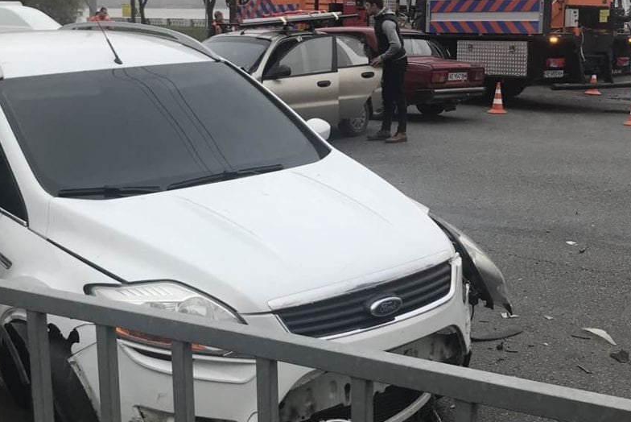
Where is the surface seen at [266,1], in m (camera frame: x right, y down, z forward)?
(-1.17, -5.04, 21.30)

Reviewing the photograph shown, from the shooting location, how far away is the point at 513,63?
53.9ft

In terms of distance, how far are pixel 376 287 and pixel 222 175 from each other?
1.06 m

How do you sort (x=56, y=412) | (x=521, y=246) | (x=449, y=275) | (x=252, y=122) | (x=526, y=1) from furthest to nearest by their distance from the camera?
(x=526, y=1), (x=521, y=246), (x=252, y=122), (x=449, y=275), (x=56, y=412)

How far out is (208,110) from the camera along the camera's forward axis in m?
4.45

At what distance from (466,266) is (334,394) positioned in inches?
64.4

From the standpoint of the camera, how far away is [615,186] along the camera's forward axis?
9153mm

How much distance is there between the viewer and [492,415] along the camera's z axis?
207 centimetres

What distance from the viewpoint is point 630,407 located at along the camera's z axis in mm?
1366

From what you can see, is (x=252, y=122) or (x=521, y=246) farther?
(x=521, y=246)

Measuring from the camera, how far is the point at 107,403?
6.37ft

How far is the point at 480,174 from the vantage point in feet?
32.7

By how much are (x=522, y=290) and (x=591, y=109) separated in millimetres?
12210

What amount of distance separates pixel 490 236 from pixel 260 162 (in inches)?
133

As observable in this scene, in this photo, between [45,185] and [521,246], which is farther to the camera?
[521,246]

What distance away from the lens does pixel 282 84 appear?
447 inches

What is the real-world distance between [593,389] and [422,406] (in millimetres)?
1804

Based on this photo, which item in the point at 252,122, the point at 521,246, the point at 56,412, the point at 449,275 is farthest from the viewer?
the point at 521,246

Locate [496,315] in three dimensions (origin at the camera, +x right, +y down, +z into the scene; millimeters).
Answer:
(1068, 616, 5302)

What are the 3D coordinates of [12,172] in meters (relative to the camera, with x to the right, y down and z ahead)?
(-1.28, -0.16, 3.73)

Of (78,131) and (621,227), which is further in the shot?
(621,227)

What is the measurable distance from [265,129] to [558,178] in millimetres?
5909

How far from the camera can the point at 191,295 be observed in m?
3.04
